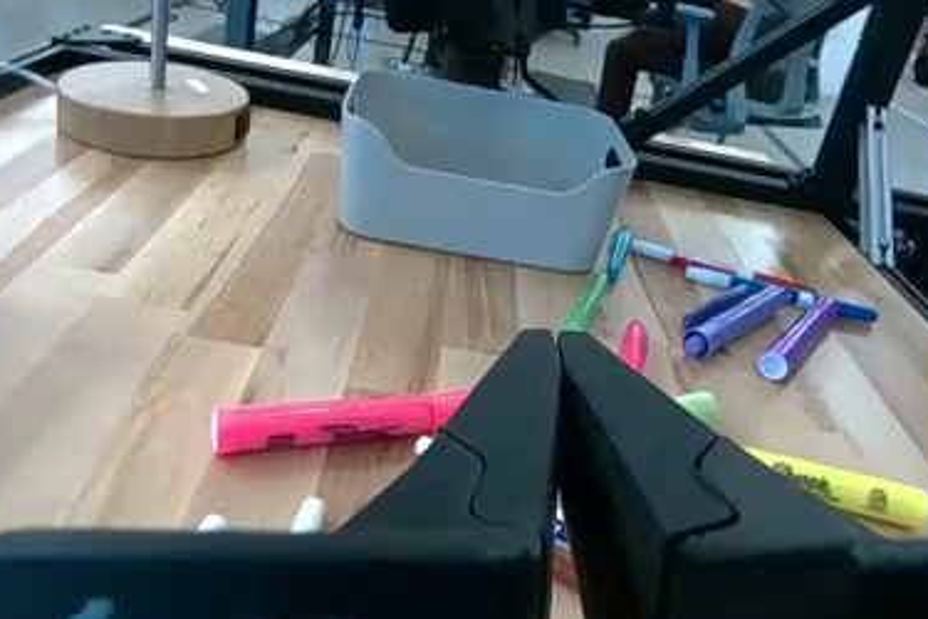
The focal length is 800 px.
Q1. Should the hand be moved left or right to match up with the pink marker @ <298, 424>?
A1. Left for the pink marker @ <298, 424>.

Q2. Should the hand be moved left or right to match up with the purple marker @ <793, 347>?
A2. Right for the purple marker @ <793, 347>.

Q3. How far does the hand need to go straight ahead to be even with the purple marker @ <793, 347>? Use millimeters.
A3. About 337 mm.

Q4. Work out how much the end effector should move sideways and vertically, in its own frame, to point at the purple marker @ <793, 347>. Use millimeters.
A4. You'd move 170 mm right and 174 mm down.

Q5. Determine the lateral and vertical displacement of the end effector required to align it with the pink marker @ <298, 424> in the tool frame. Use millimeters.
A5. It's 92 mm left and 132 mm down in the gripper's frame.

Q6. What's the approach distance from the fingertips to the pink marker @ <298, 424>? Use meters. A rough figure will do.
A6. 0.19 m ahead.

